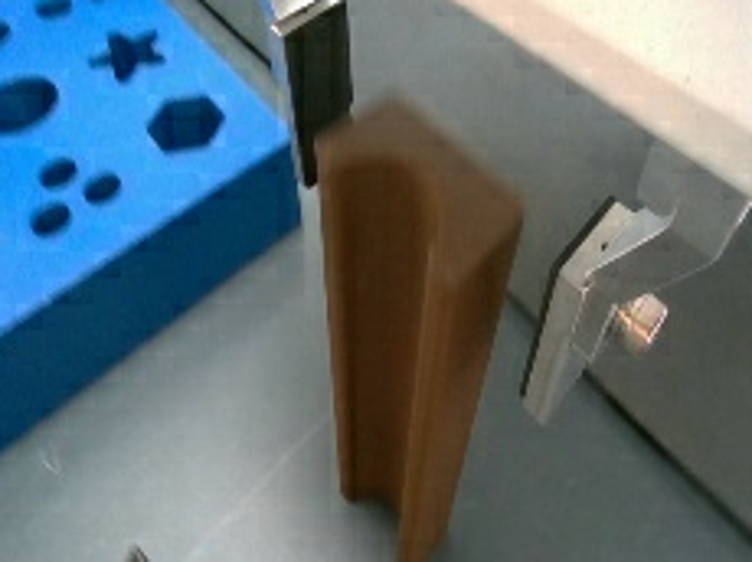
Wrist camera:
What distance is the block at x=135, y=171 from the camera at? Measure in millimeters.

about 267 millimeters

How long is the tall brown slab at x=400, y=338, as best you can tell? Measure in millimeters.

about 142 millimeters

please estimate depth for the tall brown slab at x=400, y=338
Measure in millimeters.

about 169 millimeters

